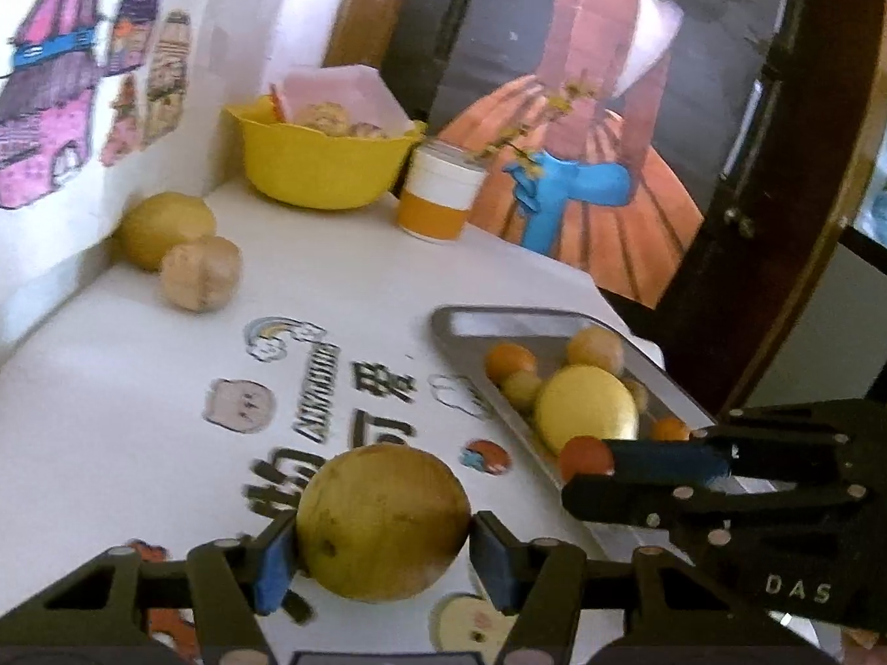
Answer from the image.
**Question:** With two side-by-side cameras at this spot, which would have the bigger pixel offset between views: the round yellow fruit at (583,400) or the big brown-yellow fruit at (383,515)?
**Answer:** The big brown-yellow fruit.

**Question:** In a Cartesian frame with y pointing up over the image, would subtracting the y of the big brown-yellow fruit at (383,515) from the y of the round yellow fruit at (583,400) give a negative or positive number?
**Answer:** Positive.

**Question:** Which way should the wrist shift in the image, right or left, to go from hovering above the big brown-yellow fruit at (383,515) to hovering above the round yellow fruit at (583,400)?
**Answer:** Right.

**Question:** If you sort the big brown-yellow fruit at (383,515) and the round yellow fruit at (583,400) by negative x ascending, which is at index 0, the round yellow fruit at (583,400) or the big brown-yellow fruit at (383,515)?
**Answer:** The round yellow fruit.

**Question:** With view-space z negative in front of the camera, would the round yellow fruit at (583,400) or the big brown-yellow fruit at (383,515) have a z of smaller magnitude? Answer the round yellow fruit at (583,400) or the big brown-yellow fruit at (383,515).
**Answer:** The big brown-yellow fruit.

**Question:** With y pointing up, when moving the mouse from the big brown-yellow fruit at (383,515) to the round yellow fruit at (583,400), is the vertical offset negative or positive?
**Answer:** Positive.

